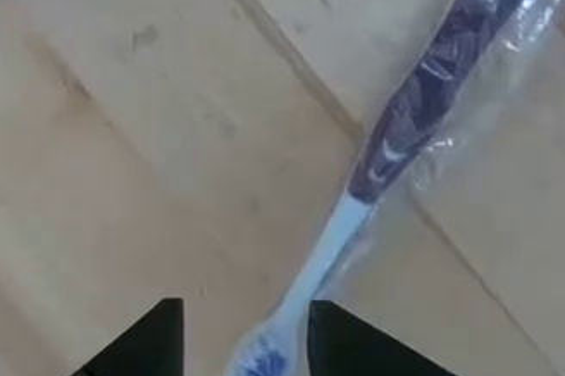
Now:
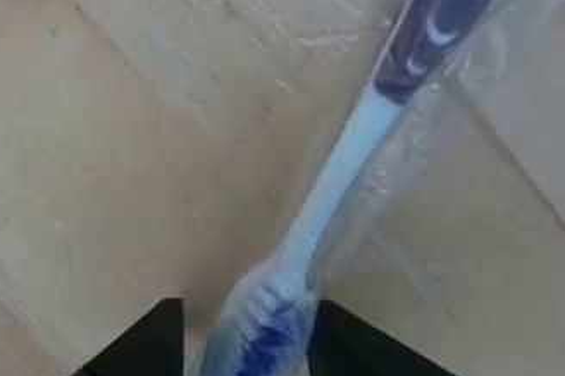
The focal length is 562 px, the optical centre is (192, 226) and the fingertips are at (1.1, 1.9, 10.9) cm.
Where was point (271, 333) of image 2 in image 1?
out of view
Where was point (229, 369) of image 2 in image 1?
out of view
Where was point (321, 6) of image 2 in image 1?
[301, 128]
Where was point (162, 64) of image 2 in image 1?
[176, 167]
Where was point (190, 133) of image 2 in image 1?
[199, 221]
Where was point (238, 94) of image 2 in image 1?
[236, 190]
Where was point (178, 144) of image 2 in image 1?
[189, 227]
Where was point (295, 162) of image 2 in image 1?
[284, 244]
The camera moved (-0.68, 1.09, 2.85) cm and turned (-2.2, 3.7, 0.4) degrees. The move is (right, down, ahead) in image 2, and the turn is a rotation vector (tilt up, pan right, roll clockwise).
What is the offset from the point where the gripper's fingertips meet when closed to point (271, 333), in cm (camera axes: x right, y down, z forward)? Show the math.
Match in image 1: out of view, so can't triangulate
Depth ~ 10.2 cm
Right of the camera = (x - centre x) * depth / focal length = (271 - 192) * 10.2 / 562 = 1.4 cm
Down from the camera = (y - centre y) * depth / focal length = (333 - 226) * 10.2 / 562 = 1.9 cm
From the fingertips = (right, down, depth) - fingertips = (1.4, 1.9, 10.2) - (1.1, 1.9, 10.9) = (0.3, 0.0, -0.7) cm
Would the fingertips close on that exact spot? yes
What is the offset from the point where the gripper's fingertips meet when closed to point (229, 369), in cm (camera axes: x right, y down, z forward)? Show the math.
Match in image 1: out of view, so can't triangulate
Depth ~ 10.5 cm
Right of the camera = (x - centre x) * depth / focal length = (229 - 192) * 10.5 / 562 = 0.7 cm
Down from the camera = (y - centre y) * depth / focal length = (369 - 226) * 10.5 / 562 = 2.7 cm
From the fingertips = (right, down, depth) - fingertips = (0.7, 2.7, 10.5) - (1.1, 1.9, 10.9) = (-0.4, 0.8, -0.4) cm
Would the fingertips close on that exact spot? yes
